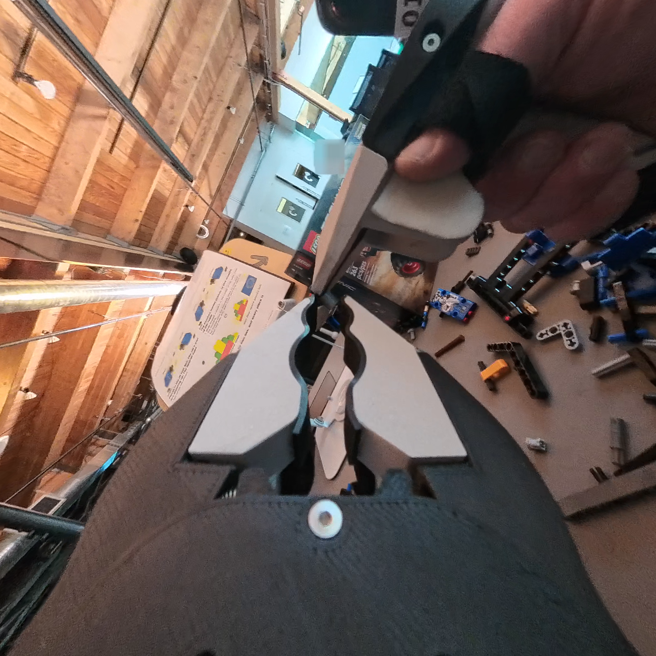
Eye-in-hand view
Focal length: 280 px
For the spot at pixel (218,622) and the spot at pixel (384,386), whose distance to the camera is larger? The spot at pixel (384,386).
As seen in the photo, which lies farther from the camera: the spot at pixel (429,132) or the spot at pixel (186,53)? The spot at pixel (186,53).
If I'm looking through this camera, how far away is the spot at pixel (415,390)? Around 8.0 cm.
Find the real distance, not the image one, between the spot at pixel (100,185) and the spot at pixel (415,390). Around 483.1 cm.
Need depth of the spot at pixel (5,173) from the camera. Around 240.7 cm.
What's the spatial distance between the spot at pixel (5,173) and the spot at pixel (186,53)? Around 298.3 cm.
